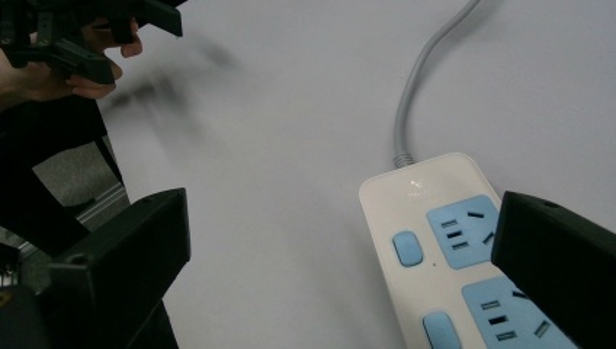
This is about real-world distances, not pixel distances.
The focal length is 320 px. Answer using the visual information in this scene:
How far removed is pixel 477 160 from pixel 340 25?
22.0cm

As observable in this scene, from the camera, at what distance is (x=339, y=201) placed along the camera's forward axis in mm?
226

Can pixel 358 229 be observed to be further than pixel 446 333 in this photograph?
Yes

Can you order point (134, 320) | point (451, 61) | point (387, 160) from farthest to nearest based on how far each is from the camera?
1. point (451, 61)
2. point (387, 160)
3. point (134, 320)

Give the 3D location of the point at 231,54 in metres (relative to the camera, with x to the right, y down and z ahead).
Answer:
(-0.092, -0.146, 0.384)

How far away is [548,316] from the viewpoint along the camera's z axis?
74mm

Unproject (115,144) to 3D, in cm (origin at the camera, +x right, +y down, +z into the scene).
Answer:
(-21.3, -3.3, 34.9)

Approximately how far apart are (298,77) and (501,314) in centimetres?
26.0

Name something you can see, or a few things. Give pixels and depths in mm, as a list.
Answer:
- strip (442, 240): 161 mm

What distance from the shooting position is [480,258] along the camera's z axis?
151 millimetres

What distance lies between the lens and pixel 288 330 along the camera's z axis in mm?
187

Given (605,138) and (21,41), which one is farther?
(21,41)

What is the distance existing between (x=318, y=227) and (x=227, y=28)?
33.5 cm

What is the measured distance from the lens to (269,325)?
193 millimetres

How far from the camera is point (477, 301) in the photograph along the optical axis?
0.141 meters

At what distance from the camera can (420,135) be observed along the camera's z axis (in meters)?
0.235

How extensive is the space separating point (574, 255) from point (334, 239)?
0.152 metres

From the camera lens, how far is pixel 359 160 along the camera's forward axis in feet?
0.787
